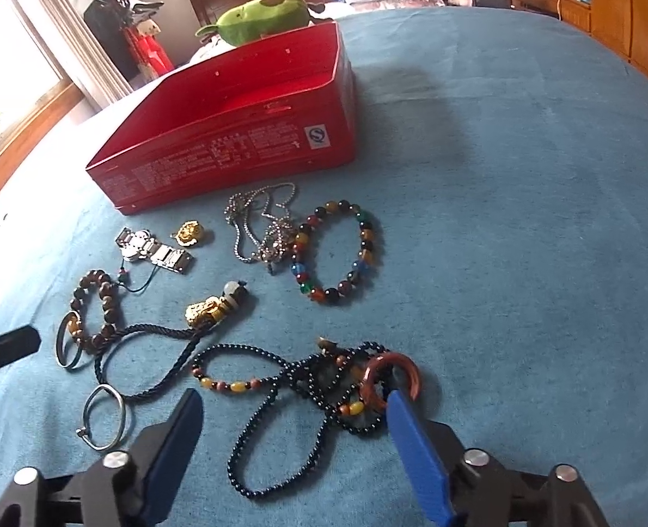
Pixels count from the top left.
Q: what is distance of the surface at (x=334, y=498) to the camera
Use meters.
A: 0.123m
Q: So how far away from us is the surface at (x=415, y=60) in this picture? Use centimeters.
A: 35.7cm
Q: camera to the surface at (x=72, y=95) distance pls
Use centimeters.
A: 141.8cm
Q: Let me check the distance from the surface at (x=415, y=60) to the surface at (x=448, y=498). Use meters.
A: 0.440m
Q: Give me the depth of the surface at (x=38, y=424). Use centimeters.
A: 17.6cm
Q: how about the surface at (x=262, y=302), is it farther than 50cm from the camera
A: no
